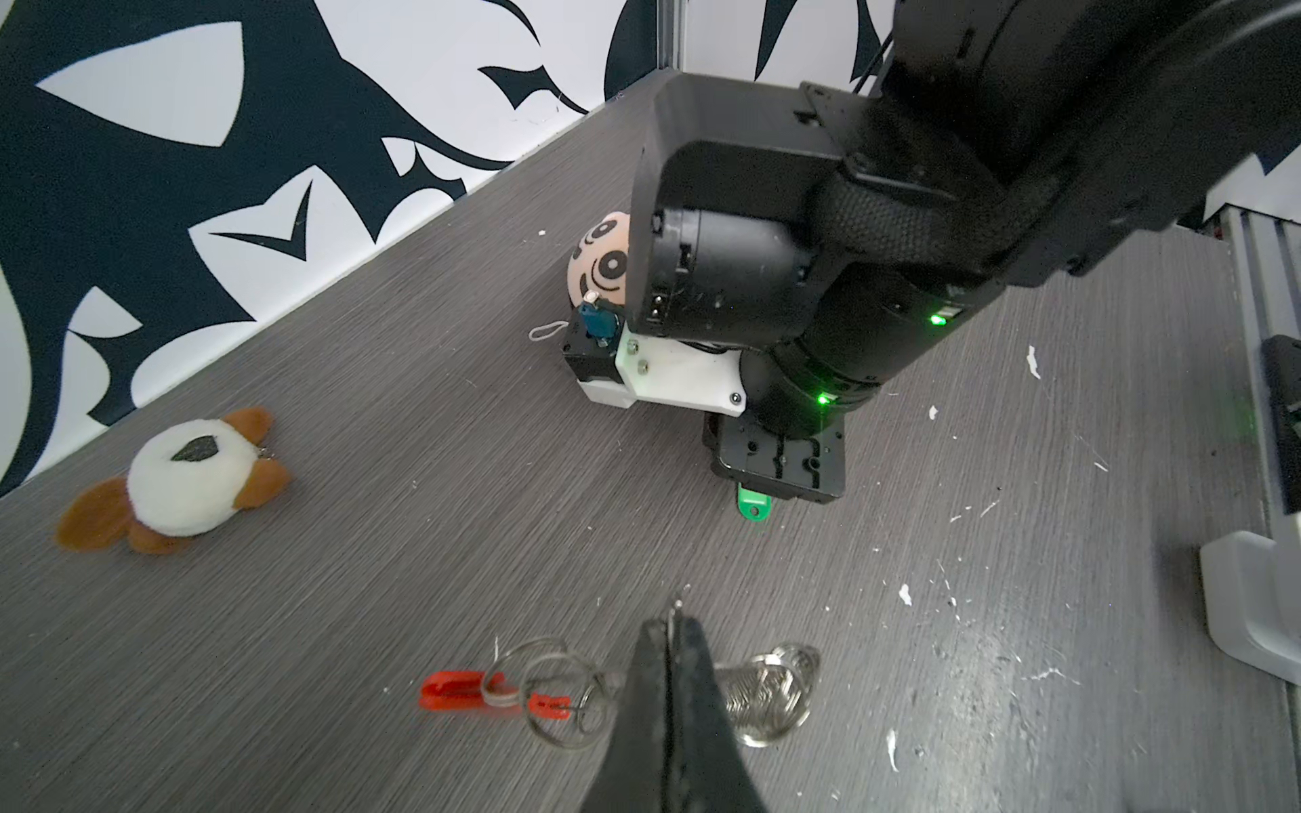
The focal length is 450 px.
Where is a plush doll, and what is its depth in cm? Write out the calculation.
Pixel: (200, 472)
Opposite edges: (145, 443), (195, 535)
Size in the image = √((195 - 145)² + (535 - 443)²) = 105 px
Actual size ≈ 6.5 cm
Distance = focal length · actual size / size in the image = 450 · 6.5 / 105 = 27.9 cm
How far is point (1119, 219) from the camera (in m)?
0.106
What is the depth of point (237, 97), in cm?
34.6
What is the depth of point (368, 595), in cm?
27.1
